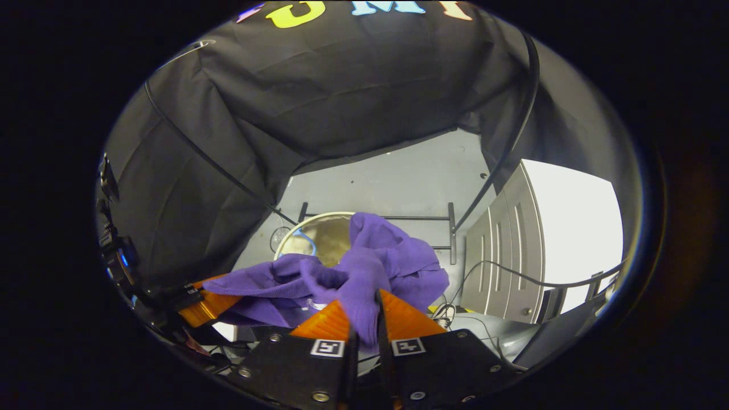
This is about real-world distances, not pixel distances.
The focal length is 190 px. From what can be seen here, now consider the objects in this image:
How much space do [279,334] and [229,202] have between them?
4.089 feet

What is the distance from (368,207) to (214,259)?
3.656ft

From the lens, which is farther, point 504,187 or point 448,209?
point 448,209

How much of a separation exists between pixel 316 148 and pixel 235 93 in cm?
78.7

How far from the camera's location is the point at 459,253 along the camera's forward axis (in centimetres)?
77.0

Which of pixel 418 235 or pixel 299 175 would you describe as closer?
pixel 418 235

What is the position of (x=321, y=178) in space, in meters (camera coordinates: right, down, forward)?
(-0.325, -0.261, 1.305)

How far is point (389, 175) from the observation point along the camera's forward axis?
1.144m

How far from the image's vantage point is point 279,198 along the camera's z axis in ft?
4.359

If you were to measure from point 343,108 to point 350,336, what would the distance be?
120.2 cm

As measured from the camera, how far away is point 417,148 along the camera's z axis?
1189mm

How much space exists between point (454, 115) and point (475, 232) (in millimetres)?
959

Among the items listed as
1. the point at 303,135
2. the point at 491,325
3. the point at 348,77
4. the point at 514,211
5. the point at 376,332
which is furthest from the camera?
the point at 303,135

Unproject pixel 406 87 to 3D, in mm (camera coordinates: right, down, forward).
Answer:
(244, -824, 847)

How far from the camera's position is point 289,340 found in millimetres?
62

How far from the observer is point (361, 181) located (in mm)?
1182

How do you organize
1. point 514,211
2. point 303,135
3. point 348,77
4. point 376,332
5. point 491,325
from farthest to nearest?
point 303,135
point 348,77
point 491,325
point 514,211
point 376,332

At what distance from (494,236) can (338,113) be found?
111.1cm

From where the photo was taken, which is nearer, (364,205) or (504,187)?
(504,187)

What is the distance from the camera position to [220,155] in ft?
2.741

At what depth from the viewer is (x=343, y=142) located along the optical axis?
1.229 metres

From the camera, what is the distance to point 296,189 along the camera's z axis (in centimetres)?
133.0

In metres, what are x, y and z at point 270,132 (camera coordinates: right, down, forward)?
(-0.664, -0.610, 1.055)
